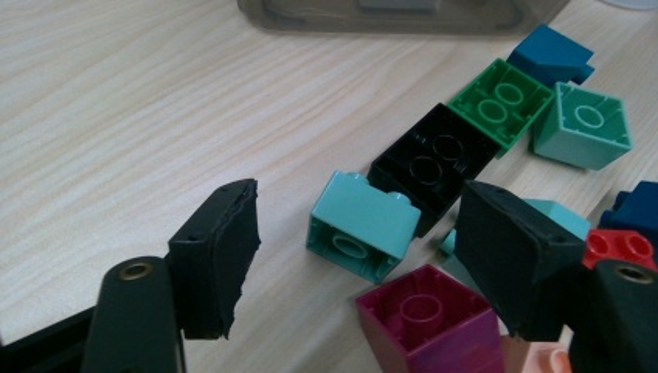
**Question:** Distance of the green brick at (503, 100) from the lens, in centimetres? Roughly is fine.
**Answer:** roughly 15 cm

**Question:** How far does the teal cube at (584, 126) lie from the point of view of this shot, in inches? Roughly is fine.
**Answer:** roughly 6 in

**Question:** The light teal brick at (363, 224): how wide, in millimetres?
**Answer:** roughly 31 mm

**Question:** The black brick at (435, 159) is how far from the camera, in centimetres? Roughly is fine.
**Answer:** roughly 13 cm

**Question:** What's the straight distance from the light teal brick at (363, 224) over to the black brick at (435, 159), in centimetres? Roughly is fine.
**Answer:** roughly 5 cm

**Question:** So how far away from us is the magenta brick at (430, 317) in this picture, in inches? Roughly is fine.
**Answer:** roughly 4 in

